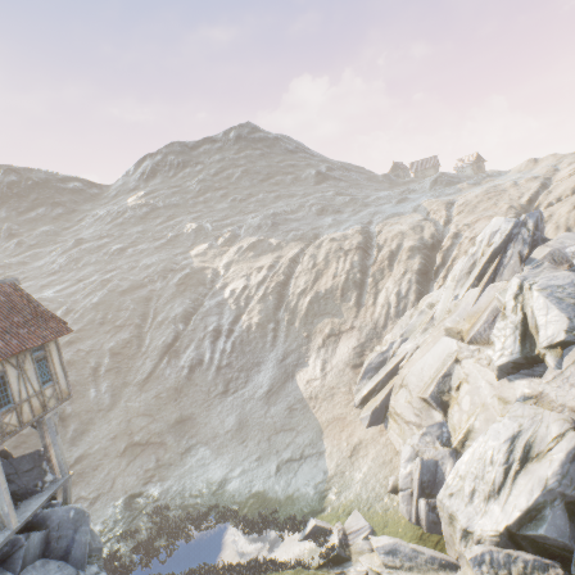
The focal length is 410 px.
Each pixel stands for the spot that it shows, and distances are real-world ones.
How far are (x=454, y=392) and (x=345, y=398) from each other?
31.9 feet

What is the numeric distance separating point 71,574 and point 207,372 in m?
22.7

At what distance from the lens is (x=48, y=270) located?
71.1 meters

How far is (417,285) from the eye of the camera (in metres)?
37.9

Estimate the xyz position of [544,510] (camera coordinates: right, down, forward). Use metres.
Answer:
(8.61, 7.44, 14.00)

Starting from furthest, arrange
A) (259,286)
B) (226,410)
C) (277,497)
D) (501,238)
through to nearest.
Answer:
(259,286) > (226,410) > (501,238) > (277,497)

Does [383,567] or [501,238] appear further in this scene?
[501,238]

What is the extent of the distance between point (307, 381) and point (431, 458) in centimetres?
1493

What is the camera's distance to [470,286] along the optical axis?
88.9 feet

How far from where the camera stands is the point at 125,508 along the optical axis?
2652cm

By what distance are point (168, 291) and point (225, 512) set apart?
34.2 metres

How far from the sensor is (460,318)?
86.2ft

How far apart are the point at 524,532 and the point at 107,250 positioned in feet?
237

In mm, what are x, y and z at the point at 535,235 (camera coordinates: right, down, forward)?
(14809, -3118, 24416)

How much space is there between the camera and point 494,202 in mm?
46437

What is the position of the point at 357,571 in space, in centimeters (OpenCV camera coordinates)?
(292, 1186, 1755)

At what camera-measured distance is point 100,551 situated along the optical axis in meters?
17.8

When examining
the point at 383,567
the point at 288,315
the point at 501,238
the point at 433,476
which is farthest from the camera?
the point at 288,315

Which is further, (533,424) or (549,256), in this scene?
(549,256)

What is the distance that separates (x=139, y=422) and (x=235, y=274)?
2484 cm

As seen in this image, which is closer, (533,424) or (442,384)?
(533,424)

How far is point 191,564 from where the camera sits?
2116 cm

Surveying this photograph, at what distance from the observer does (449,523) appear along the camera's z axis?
56.3 feet
